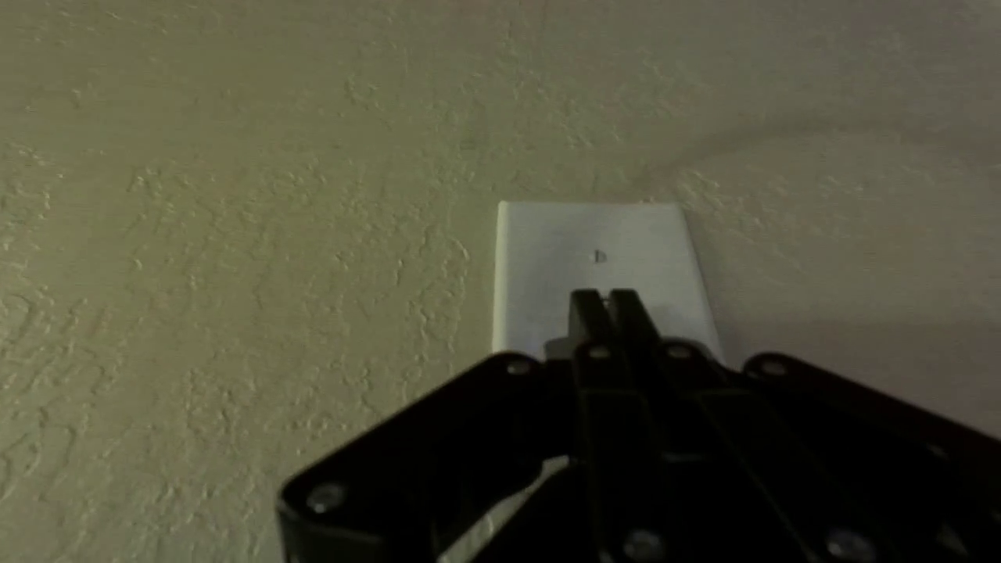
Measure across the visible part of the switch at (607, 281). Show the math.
Actual size ≈ 8.1 cm
Edges: (494, 279), (703, 283)
Size in pixels = √((703 - 494)² + (283 - 279)²) = 209 px
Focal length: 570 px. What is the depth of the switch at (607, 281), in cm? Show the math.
Depth = focal length · actual size / size in pixels = 570 · 8.1 / 209 = 22.1 cm
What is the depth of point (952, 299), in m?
0.22
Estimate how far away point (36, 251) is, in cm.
23.9
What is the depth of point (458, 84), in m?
0.32
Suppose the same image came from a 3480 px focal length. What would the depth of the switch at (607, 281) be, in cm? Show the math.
Depth = focal length · actual size / size in pixels = 3480 · 8.1 / 209 = 134.9 cm
